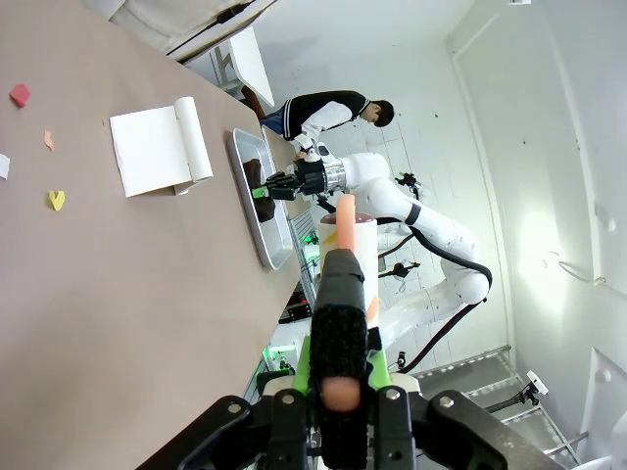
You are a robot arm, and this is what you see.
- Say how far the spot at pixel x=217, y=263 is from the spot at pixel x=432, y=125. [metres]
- 3.645m.
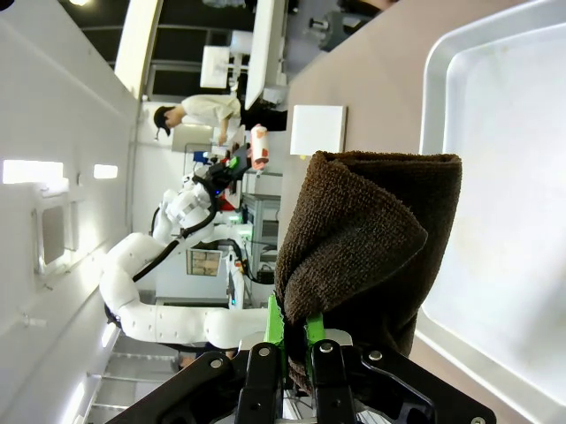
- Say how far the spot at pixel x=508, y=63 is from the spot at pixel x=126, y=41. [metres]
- 5.691m.
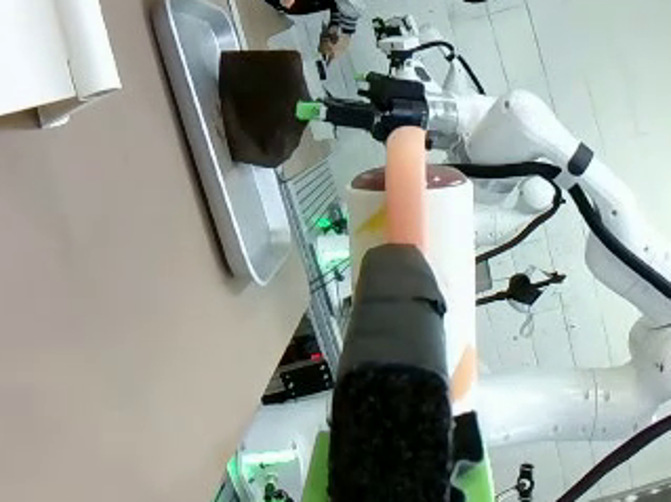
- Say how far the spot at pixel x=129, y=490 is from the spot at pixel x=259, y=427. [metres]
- 0.637m.
